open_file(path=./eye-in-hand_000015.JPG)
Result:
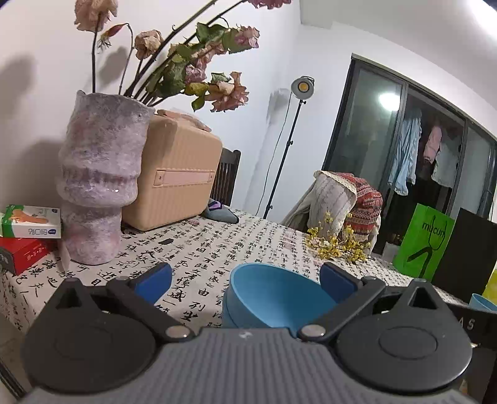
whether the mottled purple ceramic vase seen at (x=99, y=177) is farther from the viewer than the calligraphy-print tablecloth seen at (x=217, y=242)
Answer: no
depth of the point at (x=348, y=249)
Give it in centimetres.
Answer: 71.0 cm
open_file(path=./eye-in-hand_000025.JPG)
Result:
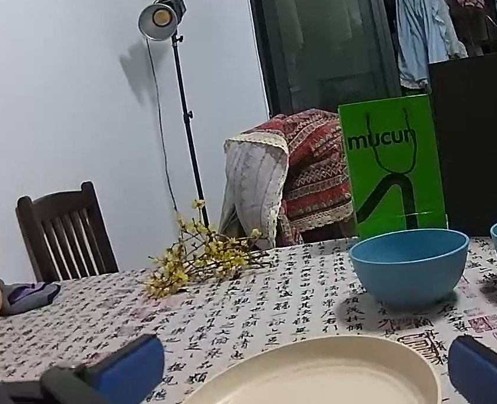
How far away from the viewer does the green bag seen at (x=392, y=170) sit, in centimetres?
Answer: 78.3 cm
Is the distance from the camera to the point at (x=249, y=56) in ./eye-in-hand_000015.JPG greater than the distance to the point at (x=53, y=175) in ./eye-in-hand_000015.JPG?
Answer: yes
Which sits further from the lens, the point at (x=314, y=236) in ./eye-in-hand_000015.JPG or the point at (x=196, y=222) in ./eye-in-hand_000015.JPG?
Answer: the point at (x=314, y=236) in ./eye-in-hand_000015.JPG
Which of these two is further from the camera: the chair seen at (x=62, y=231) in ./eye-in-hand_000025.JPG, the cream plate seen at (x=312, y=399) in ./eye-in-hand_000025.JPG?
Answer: the chair
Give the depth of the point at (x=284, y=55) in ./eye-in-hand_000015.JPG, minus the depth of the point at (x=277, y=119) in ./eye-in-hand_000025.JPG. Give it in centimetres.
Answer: 26.7 cm
